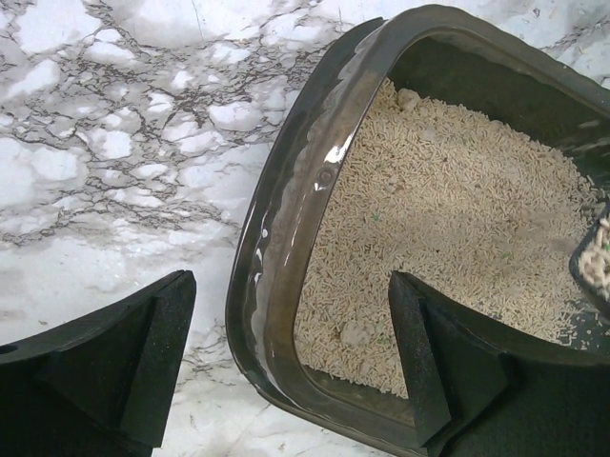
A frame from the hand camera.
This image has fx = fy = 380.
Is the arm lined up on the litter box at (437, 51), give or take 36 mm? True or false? False.
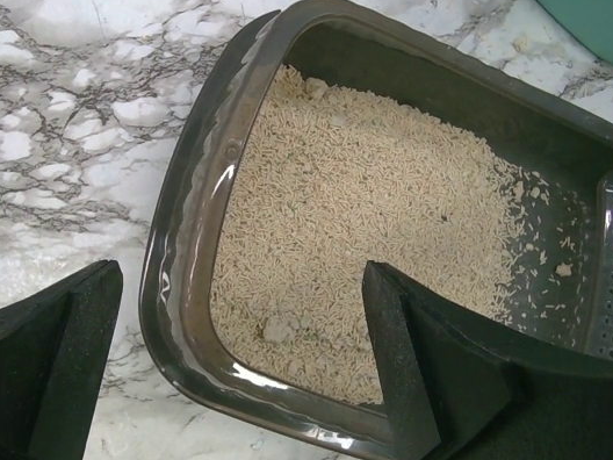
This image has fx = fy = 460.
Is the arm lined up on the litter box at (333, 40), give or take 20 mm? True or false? False.
